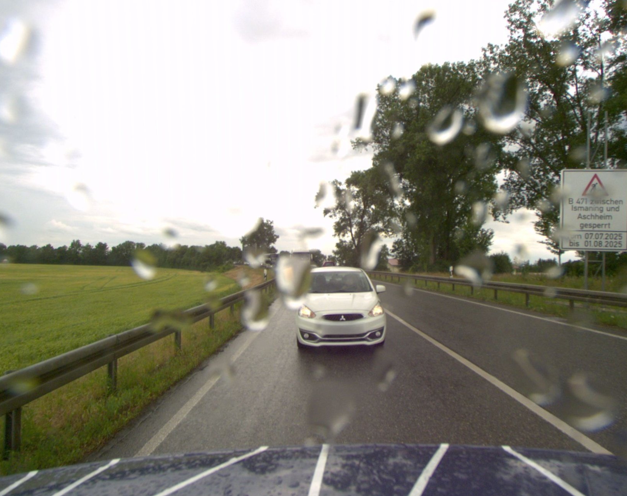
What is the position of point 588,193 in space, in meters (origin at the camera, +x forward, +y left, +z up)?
(10.45, -8.37, 1.64)

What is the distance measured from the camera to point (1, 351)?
33.5 feet

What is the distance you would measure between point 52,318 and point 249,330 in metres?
13.9

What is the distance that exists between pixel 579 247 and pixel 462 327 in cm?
516

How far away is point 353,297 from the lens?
6.91 meters

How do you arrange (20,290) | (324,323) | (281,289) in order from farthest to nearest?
(20,290), (281,289), (324,323)

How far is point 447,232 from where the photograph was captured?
62.6 metres

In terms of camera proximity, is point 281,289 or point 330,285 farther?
point 281,289

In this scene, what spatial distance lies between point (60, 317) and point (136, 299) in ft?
30.9

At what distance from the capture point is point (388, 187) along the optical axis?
52898 mm

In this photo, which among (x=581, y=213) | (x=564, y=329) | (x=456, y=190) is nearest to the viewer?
(x=564, y=329)

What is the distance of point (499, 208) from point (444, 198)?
23.2 ft

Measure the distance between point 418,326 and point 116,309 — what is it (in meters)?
19.3

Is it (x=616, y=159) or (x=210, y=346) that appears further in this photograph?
(x=616, y=159)

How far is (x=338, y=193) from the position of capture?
2957 inches

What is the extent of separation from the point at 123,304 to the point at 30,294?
14.5 metres

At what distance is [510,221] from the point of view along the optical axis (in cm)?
4326

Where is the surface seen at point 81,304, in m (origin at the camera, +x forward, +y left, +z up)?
(23.76, 15.34, -3.80)

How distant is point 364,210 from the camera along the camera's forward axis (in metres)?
79.3

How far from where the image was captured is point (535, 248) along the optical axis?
10.9 metres

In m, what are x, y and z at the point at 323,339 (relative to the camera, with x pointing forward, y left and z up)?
(6.42, -0.21, -1.71)

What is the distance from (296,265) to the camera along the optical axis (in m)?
46.2

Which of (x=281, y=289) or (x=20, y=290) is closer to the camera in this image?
(x=281, y=289)
